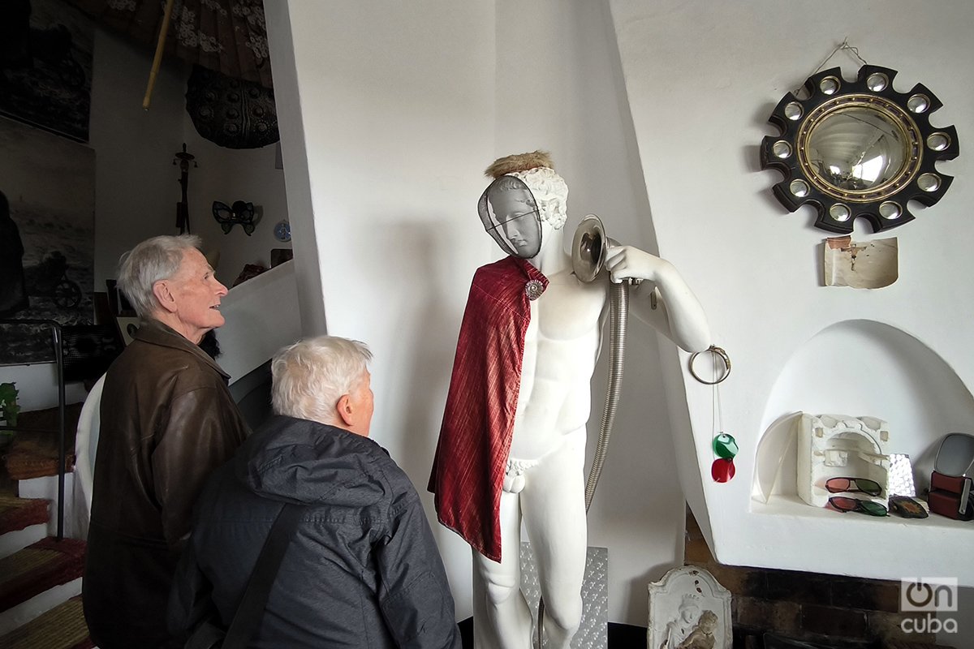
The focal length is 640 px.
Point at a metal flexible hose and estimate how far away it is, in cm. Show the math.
Position in the image: (614, 382)
Edge pixels: (588, 511), (624, 283)
Apparent size = √((624 - 588)² + (511 - 283)²) = 231 px
True size ≈ 51.6 cm
Depth = focal length × true size / apparent size = 640 × 51.6 / 231 = 143.0 cm
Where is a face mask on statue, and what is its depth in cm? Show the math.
Position in the image: (511, 217)
Edge pixels: (496, 179), (530, 258)
Apparent size = √((530 - 496)² + (258 - 179)²) = 86 px
True size ≈ 19.5 cm
Depth = focal length × true size / apparent size = 640 × 19.5 / 86 = 145.1 cm
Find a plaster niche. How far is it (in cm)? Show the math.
Position in the image: (839, 453)
Edge pixels: (798, 469), (888, 435)
Apparent size = √((888 - 798)² + (469 - 435)²) = 96 px
True size ≈ 25.0 cm
Depth = focal length × true size / apparent size = 640 × 25.0 / 96 = 166.7 cm
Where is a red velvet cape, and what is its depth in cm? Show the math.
Position in the image: (484, 403)
Edge pixels: (463, 537), (507, 257)
Apparent size = √((507 - 463)² + (537 - 257)²) = 283 px
True size ≈ 66.8 cm
Depth = focal length × true size / apparent size = 640 × 66.8 / 283 = 151.1 cm
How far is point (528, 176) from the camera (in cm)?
145.7
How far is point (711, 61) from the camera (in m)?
1.634
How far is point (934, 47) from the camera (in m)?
1.537
